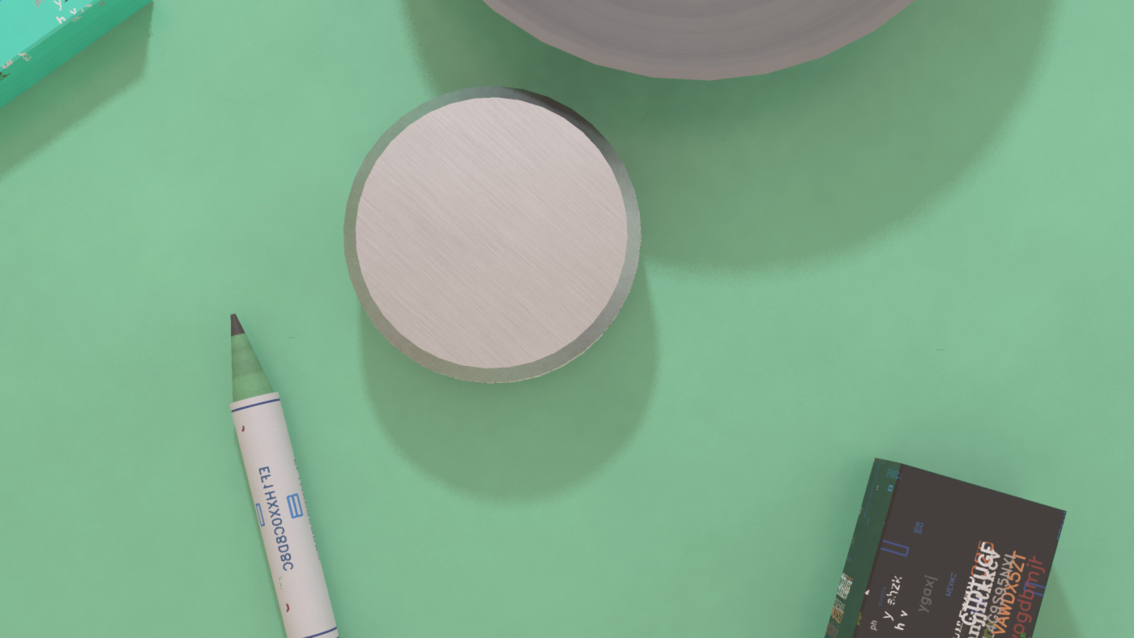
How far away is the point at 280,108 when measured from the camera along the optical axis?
1.640 ft

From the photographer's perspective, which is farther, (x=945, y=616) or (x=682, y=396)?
(x=682, y=396)

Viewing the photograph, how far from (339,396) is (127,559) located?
81 mm

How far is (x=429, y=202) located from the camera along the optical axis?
463 mm

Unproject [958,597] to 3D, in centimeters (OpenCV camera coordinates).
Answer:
(10.8, 7.7, 45.3)

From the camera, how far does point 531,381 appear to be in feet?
1.628

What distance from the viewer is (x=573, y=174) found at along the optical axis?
1.521 ft

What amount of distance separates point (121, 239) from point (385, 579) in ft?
0.429

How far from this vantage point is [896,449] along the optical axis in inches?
19.50

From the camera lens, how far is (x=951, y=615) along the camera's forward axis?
0.453 meters

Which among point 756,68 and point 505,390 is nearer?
point 756,68

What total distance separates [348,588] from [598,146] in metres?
0.153

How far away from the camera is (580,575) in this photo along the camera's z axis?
49.4 cm

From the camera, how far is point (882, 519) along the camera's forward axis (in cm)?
45.9

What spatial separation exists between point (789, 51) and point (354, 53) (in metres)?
0.135

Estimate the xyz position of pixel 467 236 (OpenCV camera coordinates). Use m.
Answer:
(-0.028, -0.023, 0.463)
